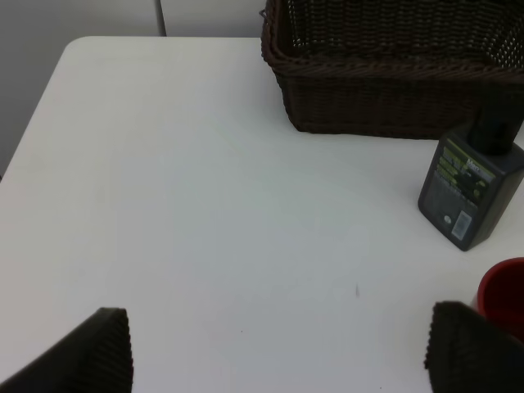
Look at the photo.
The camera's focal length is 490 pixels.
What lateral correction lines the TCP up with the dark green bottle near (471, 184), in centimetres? right by 16.6
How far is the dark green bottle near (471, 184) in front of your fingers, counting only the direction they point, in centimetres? 27.8
